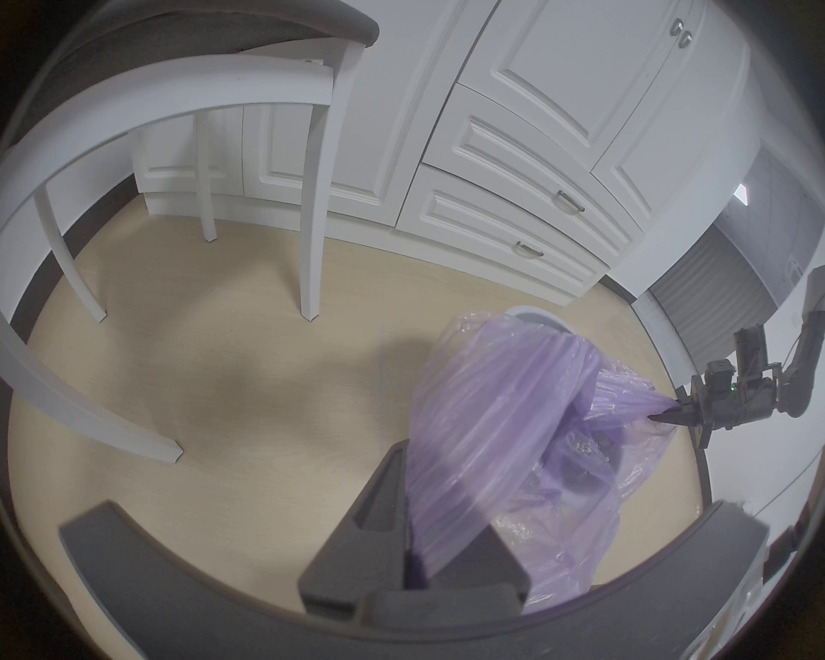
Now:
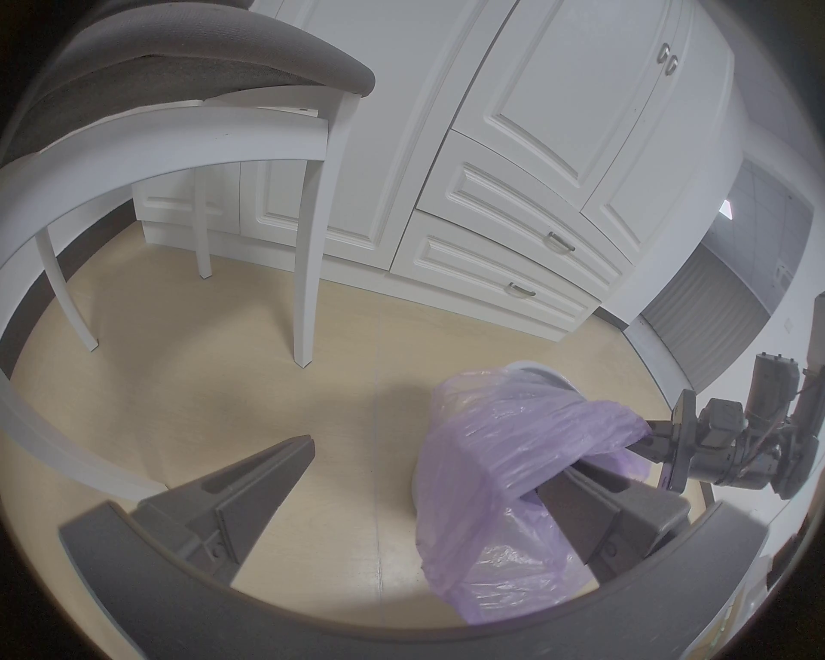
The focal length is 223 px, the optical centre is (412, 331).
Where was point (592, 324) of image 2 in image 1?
[600, 294]
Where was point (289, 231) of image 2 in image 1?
[293, 189]
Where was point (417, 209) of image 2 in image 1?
[422, 163]
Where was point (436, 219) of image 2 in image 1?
[443, 173]
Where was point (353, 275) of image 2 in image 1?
[359, 232]
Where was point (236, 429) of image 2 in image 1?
[245, 382]
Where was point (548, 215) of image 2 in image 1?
[557, 173]
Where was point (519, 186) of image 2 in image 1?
[528, 142]
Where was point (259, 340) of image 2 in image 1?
[266, 296]
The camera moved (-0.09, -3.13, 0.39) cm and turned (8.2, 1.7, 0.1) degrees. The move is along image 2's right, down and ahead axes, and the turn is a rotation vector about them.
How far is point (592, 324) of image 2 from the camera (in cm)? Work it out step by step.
In image 1: (600, 294)
Lens distortion: too large to triangulate
Estimated depth ≈ 136.1 cm
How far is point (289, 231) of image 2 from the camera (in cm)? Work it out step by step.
In image 1: (293, 189)
Lens distortion: too large to triangulate
Estimated depth ≈ 46.8 cm
